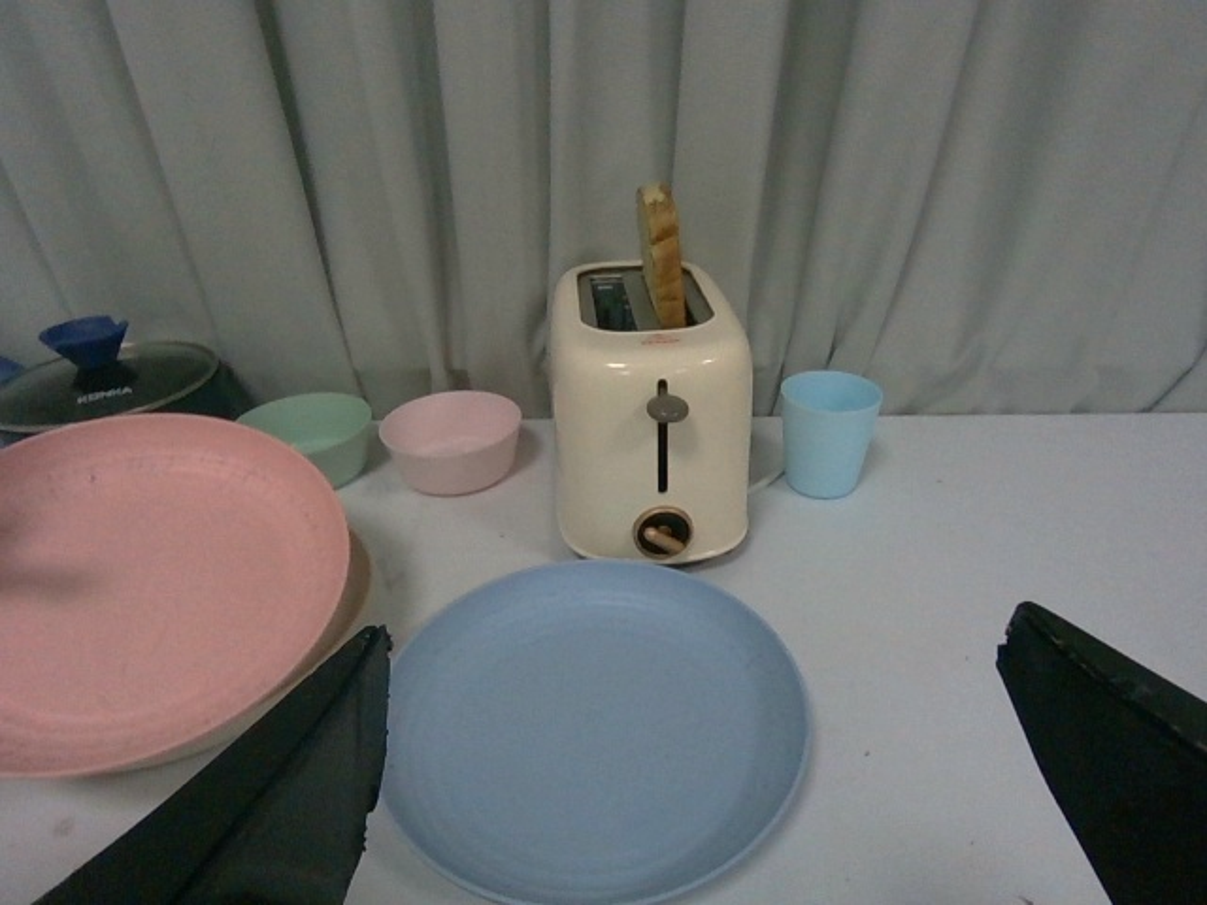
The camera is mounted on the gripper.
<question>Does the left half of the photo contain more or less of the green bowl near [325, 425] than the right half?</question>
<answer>More.</answer>
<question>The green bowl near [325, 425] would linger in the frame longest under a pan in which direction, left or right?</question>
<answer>Left.</answer>
